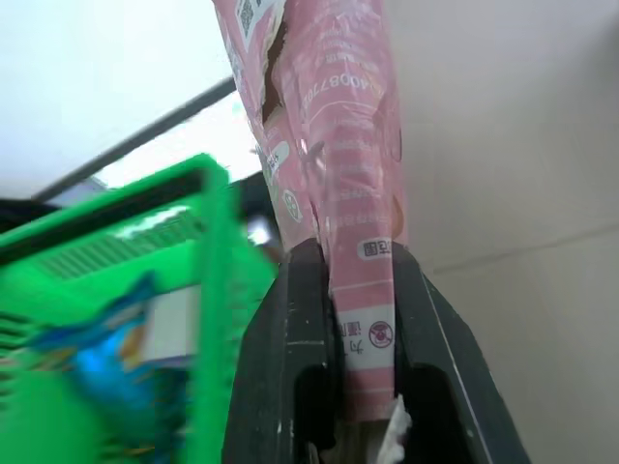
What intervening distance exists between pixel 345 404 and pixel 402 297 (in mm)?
20

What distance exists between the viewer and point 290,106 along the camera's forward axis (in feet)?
0.321

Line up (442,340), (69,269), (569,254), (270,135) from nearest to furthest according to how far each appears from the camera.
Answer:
(442,340), (270,135), (569,254), (69,269)

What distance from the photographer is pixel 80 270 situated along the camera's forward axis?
0.372 metres

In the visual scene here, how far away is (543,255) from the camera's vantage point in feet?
0.893

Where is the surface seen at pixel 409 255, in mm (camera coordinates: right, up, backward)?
(20, -5, -77)

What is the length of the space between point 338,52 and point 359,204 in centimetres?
3.7

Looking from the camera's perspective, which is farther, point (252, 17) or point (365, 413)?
point (252, 17)

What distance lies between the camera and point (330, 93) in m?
0.077

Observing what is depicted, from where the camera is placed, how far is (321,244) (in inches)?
2.99

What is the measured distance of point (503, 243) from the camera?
29.1 cm

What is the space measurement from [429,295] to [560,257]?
0.254 meters

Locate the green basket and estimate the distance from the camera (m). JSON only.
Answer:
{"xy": [106, 262], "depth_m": 0.367}

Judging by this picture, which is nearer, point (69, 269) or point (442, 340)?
point (442, 340)

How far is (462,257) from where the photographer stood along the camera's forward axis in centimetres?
30.0

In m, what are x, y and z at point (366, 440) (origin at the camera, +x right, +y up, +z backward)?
(0.009, -0.033, -0.061)

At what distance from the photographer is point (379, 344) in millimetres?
61
